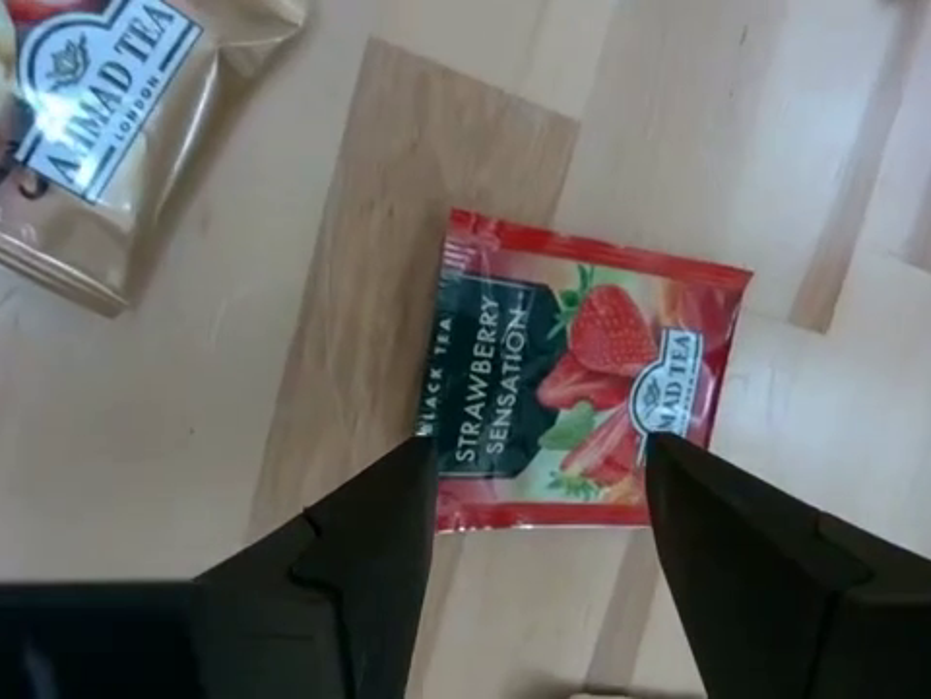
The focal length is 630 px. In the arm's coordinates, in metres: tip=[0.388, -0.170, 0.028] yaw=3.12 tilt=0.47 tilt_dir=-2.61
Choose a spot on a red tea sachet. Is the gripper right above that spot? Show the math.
Red tea sachet: at (586, 395)
Spot straight below the gripper: (488, 433)
Gap right in the picture ≈ 0.023 m
Gap up in the picture ≈ 0.007 m
Picture right, in the arm's axes = (cos(yaw), sin(yaw)) = (cos(3.12), sin(3.12)) = (-1.000, 0.022)
Picture up, in the arm's axes = (-sin(yaw), cos(yaw)) = (-0.022, -1.000)
Move = gap right × picture right + gap up × picture up = 0.023 × (-1.000, 0.022) + 0.007 × (-0.022, -1.000) = (-0.023, -0.006) m
Target = tip + move = (0.388, -0.170) + (-0.023, -0.006) = (0.365, -0.176) m
Length of the move = √((-0.023)² + (-0.006)²) = 0.024 m
Lined up (within 0.02 m)? 0.024 ≥ 0.02, so no
